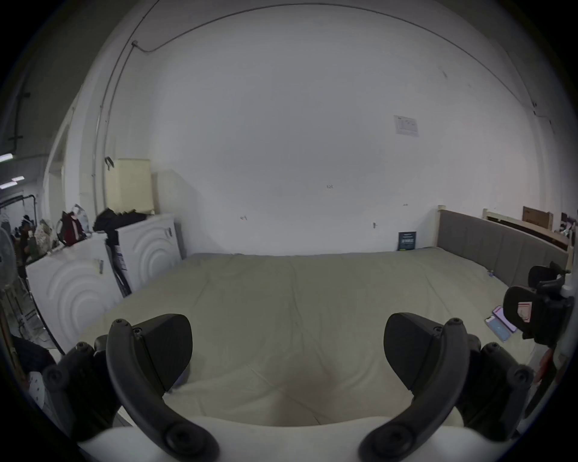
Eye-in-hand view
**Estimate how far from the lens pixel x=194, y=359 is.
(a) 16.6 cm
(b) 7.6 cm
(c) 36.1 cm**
(c) 36.1 cm

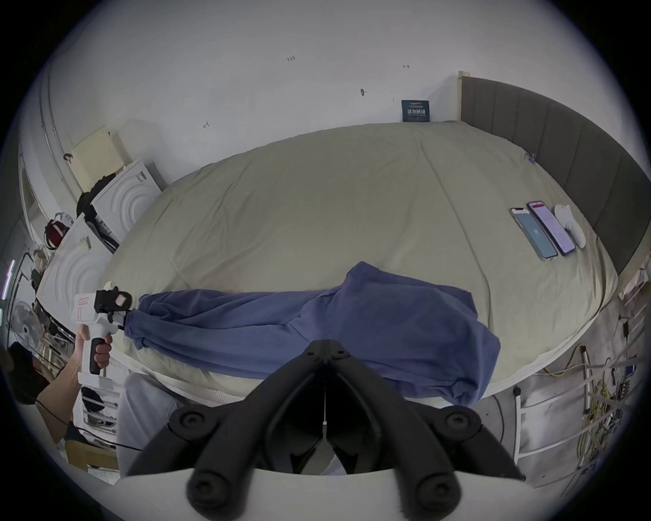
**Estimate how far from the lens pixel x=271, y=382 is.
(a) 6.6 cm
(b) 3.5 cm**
(a) 6.6 cm

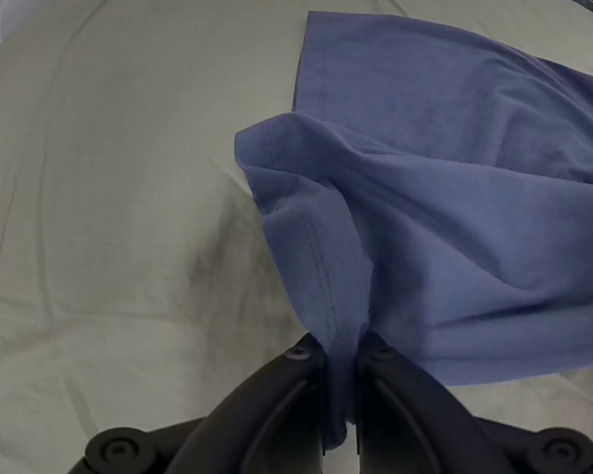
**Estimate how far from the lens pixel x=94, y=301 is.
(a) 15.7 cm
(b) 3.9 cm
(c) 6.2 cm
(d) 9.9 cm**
(a) 15.7 cm

